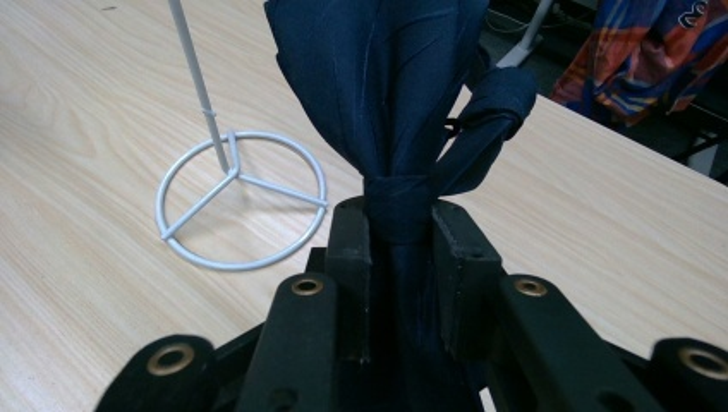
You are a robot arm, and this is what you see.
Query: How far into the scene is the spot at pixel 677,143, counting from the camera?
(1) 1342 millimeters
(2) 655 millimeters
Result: 1
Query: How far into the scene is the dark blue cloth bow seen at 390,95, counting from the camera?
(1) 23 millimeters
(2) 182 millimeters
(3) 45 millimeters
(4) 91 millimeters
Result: 4
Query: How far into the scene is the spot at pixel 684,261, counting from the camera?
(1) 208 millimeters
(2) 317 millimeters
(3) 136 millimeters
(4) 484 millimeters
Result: 2
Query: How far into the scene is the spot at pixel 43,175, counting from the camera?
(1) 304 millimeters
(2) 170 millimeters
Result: 1
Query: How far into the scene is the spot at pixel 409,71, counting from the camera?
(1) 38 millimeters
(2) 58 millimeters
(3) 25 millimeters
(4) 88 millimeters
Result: 4
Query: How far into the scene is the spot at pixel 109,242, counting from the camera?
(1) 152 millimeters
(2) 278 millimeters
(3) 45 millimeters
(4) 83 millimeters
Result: 2
